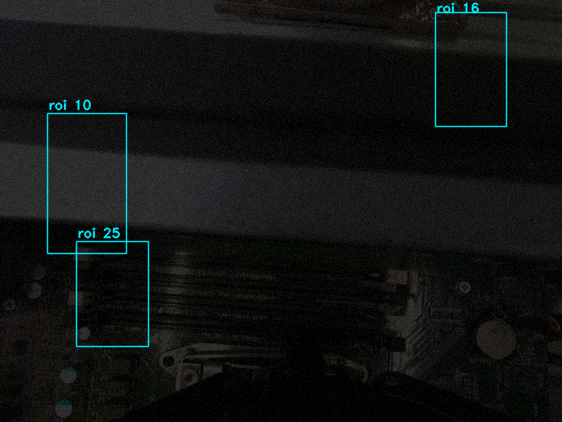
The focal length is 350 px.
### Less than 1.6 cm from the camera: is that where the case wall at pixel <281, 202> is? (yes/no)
no

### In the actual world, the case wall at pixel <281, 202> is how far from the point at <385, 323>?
14.9 cm

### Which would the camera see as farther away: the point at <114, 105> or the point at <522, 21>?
the point at <522, 21>

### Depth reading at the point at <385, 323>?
16.2 cm

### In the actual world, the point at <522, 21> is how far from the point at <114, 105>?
28.7 cm

